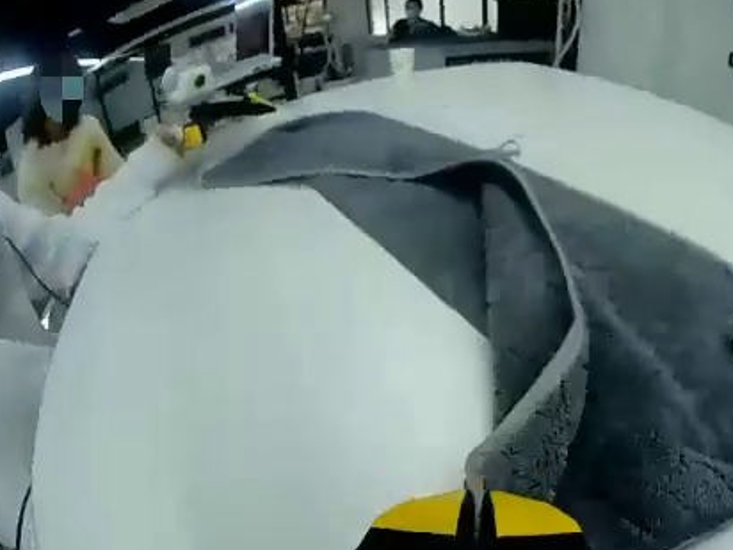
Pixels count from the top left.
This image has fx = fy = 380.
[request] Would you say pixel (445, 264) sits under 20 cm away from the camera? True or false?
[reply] false
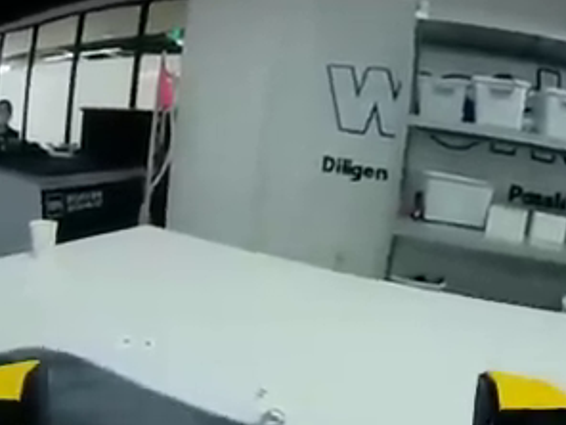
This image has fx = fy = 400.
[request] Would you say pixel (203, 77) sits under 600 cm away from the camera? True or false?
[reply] true
